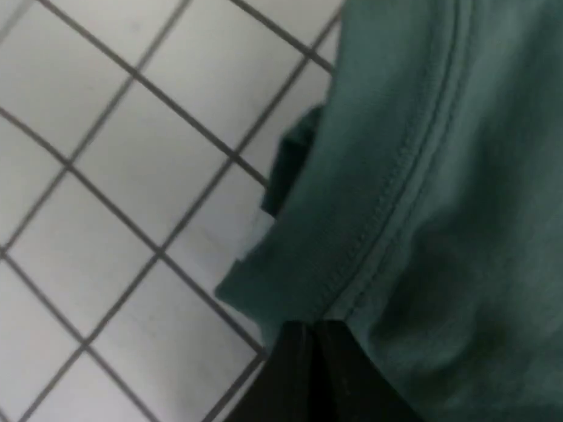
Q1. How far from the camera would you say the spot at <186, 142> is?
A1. The spot at <186, 142> appears at a camera distance of 190 mm.

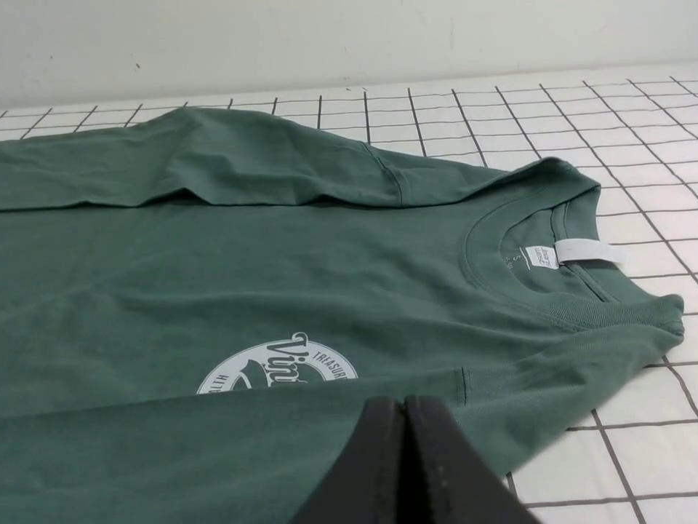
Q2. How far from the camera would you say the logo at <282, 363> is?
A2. The logo at <282, 363> appears at a camera distance of 353 mm.

